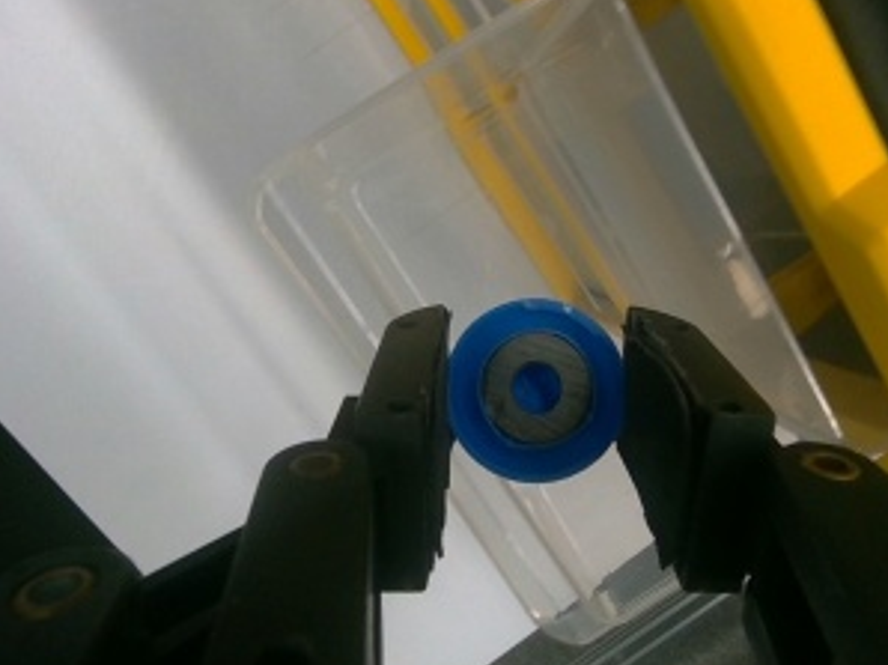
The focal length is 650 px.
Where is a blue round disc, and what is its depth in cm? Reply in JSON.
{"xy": [511, 436], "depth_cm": 9.0}
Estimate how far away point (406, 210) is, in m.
0.405
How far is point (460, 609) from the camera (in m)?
0.457
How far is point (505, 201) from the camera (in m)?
0.403
